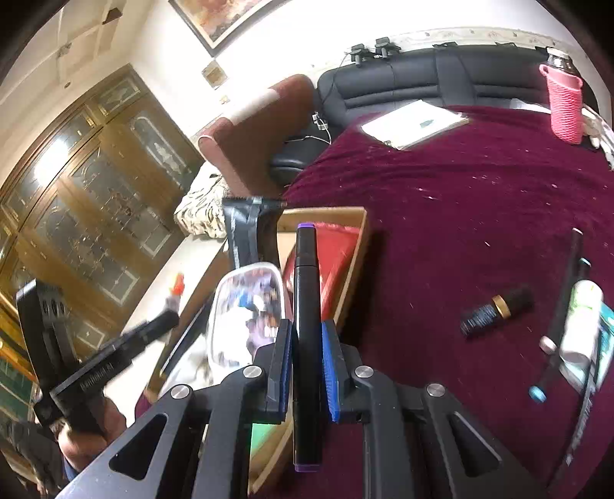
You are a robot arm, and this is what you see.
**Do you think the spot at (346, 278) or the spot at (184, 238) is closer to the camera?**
spot at (346, 278)

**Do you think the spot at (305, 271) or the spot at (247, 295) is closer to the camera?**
spot at (305, 271)

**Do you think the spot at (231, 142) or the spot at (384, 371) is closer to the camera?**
spot at (384, 371)

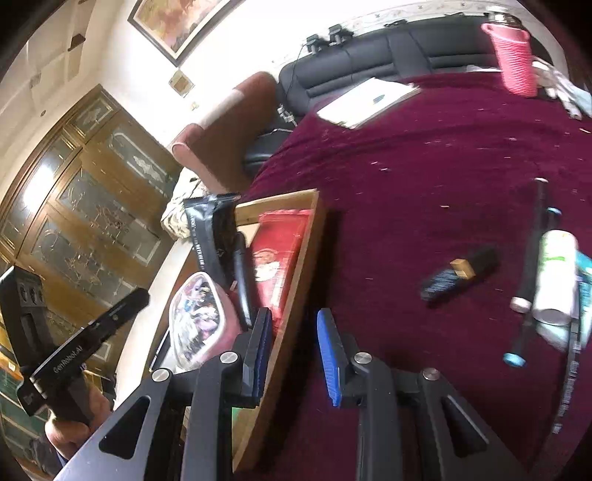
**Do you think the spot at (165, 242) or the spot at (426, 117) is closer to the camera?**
spot at (426, 117)

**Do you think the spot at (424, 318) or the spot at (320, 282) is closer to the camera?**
spot at (424, 318)

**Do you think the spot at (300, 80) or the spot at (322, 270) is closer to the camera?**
spot at (322, 270)

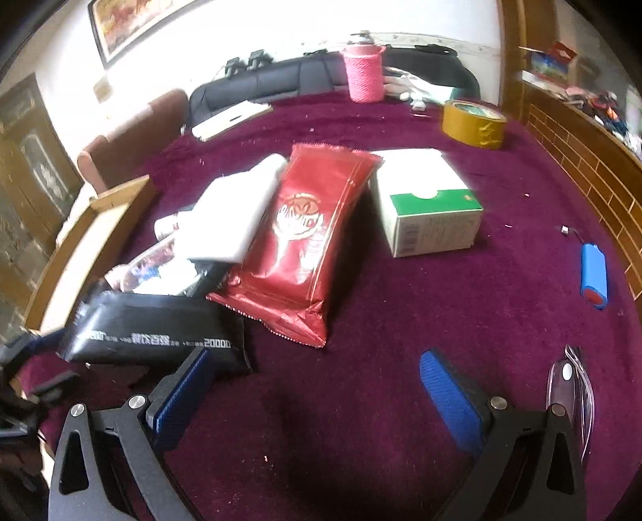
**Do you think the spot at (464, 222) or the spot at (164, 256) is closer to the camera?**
spot at (464, 222)

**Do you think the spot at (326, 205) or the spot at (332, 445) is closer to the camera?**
spot at (332, 445)

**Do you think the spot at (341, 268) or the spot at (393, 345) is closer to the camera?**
spot at (393, 345)

